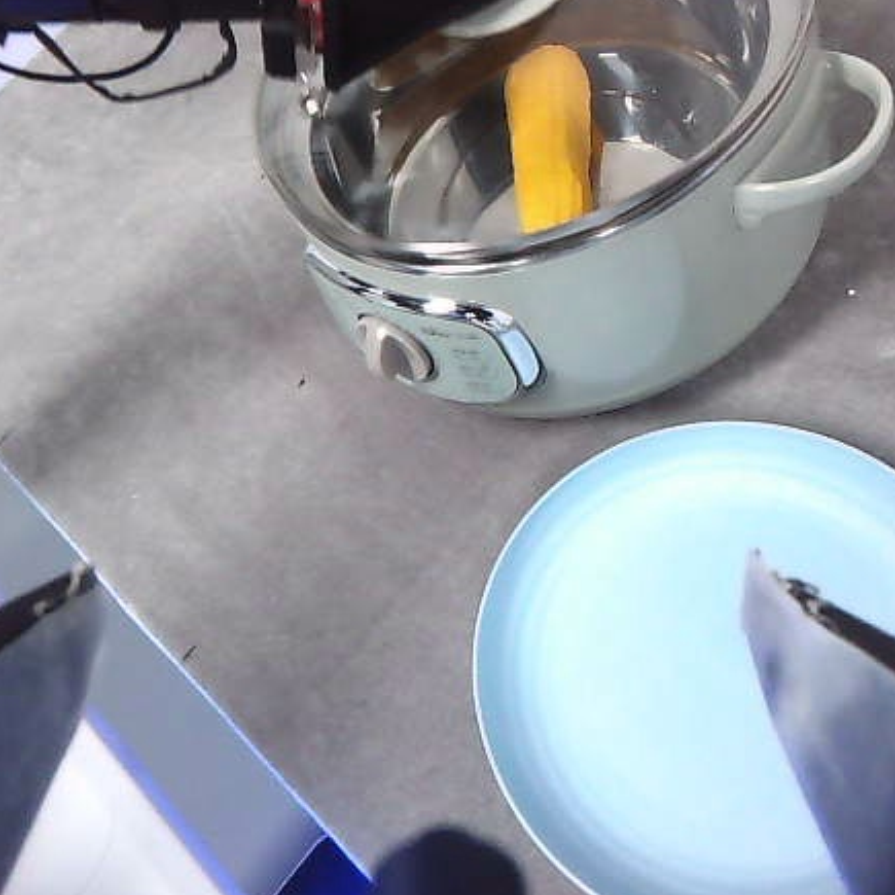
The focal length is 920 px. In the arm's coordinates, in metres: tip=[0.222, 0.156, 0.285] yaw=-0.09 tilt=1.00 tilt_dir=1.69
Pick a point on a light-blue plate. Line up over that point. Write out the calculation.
Light-blue plate: at (642, 770)
Going straight down, the gripper lands at: (641, 870)
Offset right in the image ≈ 0.005 m
Offset up in the image ≈ 0.036 m
Image right, in the arm's axes = (cos(yaw), sin(yaw)) = (cos(-0.09), sin(-0.09)) = (0.996, -0.090)
Image up, in the arm's axes = (-sin(yaw), cos(yaw)) = (0.090, 0.996)
Move = offset right · image right + offset up · image up = 0.005 · (0.996, -0.090) + 0.036 · (0.090, 0.996) = (0.008, 0.035) m
New position = tip + move = (0.222, 0.156) + (0.008, 0.035) = (0.230, 0.191) m
Length of the move = √(0.008² + 0.035²) = 0.036 m
Lined up before the move (within 0.02 m)? 0.036 ≥ 0.02, so no
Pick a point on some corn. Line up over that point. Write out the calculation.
Corn: at (554, 138)
Going straight down, the gripper lands at: (641, 870)
Offset right in the image ≈ 0.005 m (as if seen from straight overhead; perspective puts the point's pixel left of the landing spot)
Offset up in the image ≈ 0.302 m
Image right, in the arm's axes = (cos(yaw), sin(yaw)) = (cos(-0.09), sin(-0.09)) = (0.996, -0.090)
Image up, in the arm's axes = (-sin(yaw), cos(yaw)) = (0.090, 0.996)
Move = offset right · image right + offset up · image up = 0.005 · (0.996, -0.090) + 0.302 · (0.090, 0.996) = (0.032, 0.300) m
New position = tip + move = (0.222, 0.156) + (0.032, 0.300) = (0.254, 0.456) m
Length of the move = √(0.032² + 0.300²) = 0.302 m
Lined up before the move (within 0.02 m)? 0.302 ≥ 0.02, so no
